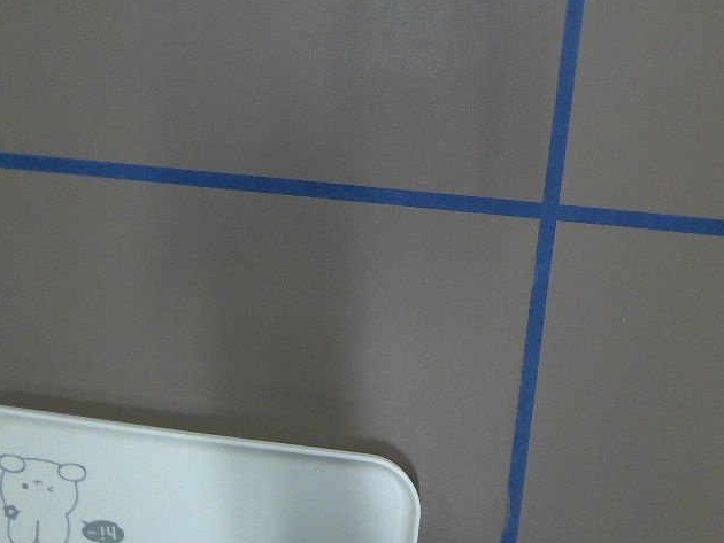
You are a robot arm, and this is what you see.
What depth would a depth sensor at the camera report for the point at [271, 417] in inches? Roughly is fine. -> 14 in.
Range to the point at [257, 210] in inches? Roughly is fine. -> 13 in.
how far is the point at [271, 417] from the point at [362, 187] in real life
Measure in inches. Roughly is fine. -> 6 in.
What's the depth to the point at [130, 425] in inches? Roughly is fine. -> 14 in.
